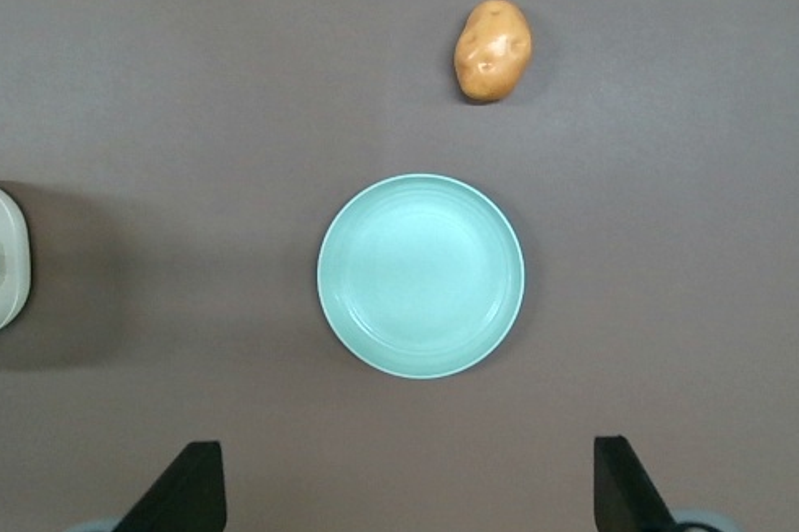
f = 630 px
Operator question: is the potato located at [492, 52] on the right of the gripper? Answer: Yes
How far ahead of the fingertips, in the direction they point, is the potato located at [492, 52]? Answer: 42.1 centimetres
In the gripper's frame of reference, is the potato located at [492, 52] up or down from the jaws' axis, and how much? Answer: Up: 14.6 centimetres
